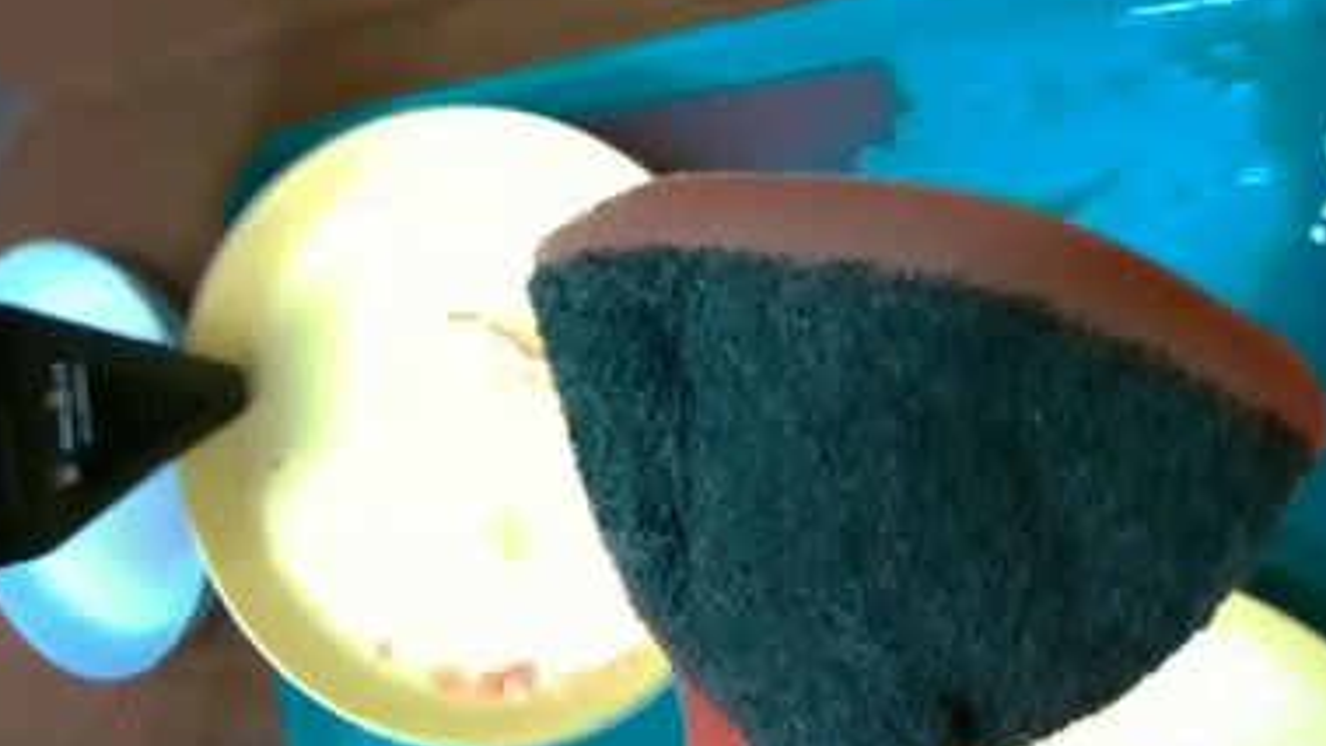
- Going by the picture, should the tray seen at x=1177, y=85 be shifted right or left to make it more off-centre?
[A] left
[B] right
- B
- Suppose you trimmed away the right half of the picture. Would most of the sponge remain?
[A] yes
[B] no
- B
